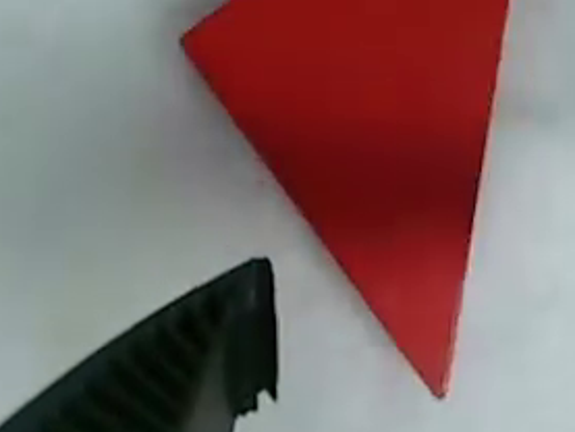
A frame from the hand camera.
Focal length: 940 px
Work out how far point (142, 5) is from the camera's viewpoint.
16.9 cm, roughly.
What's the distance to point (187, 82) from the camera position?
Around 17.0 cm.
Distance from camera to point (466, 202): does it exceed 7.4 cm? Write 1 for yes and 0 for no.
1
I want to know how far point (441, 397) is from the camera.
17.7 cm or so.
Tell me how far into the scene point (326, 241) sits, measured from the camera.
Point (326, 241) sits about 17.2 cm away.
What is the depth value of point (439, 206)?
Estimated at 17.3 cm.
Compute the depth of point (488, 233) in camera coordinates.
Maybe 17.6 cm.
Roughly how far is point (187, 82) from point (441, 397) in the actual scene?
About 7.4 cm, straight-line.
